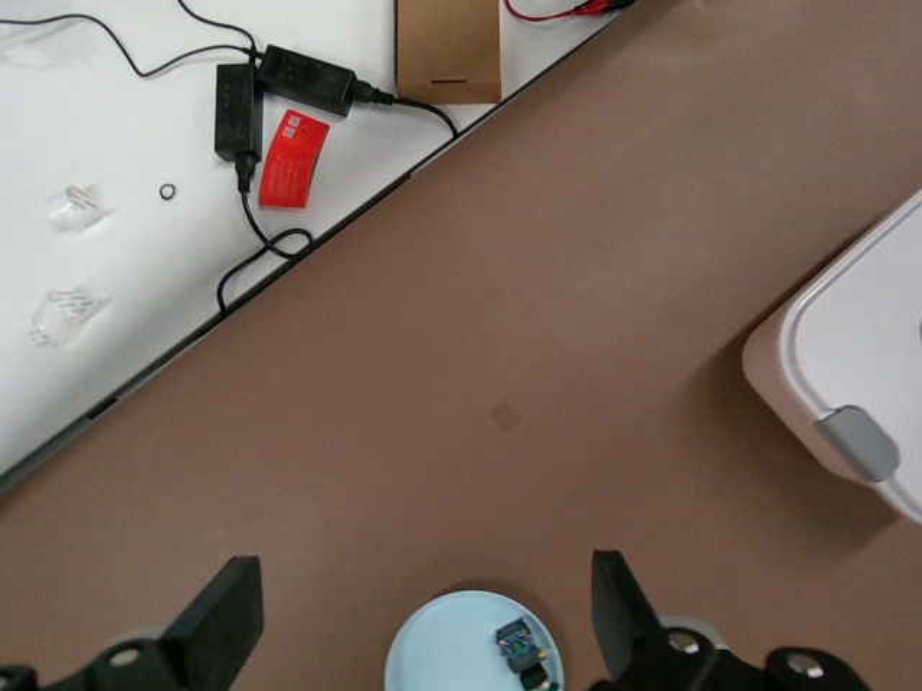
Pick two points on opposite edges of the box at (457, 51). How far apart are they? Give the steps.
Actual span: about 11.4 cm
Edges: (395, 51), (499, 51)
Span in pixels = 499 - 395 = 104 px
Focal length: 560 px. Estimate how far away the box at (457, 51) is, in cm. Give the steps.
Depth = focal length * actual span / span in pixels = 560 * 11.4 / 104 = 61.4 cm
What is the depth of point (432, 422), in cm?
62.1
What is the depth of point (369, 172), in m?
0.639
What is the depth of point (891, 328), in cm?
46.2
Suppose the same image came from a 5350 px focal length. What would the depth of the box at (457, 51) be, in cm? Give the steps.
Depth = focal length * actual span / span in pixels = 5350 * 11.4 / 104 = 586.4 cm
